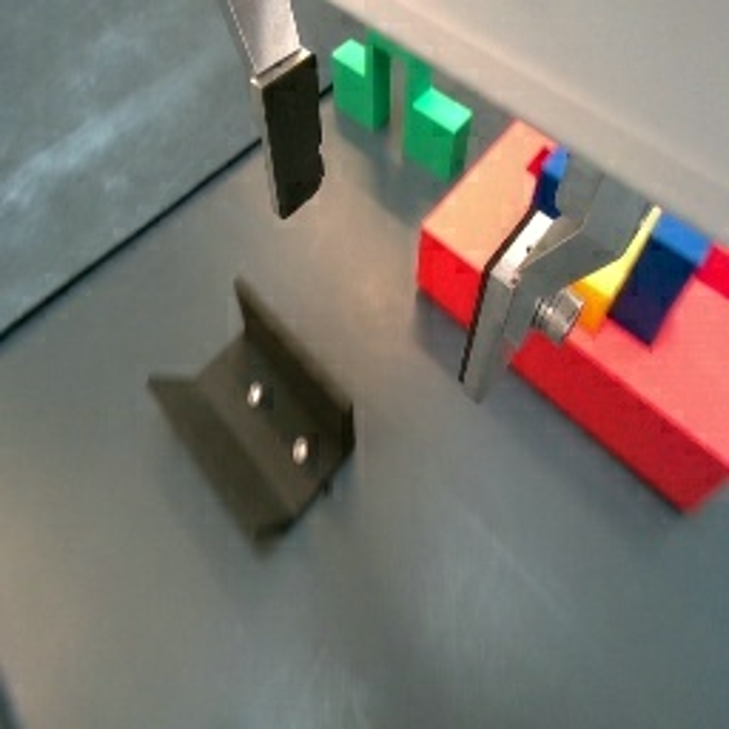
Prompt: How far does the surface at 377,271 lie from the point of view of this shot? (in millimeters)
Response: 394mm

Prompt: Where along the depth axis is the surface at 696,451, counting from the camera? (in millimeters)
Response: 262mm

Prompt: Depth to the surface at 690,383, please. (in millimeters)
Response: 275mm

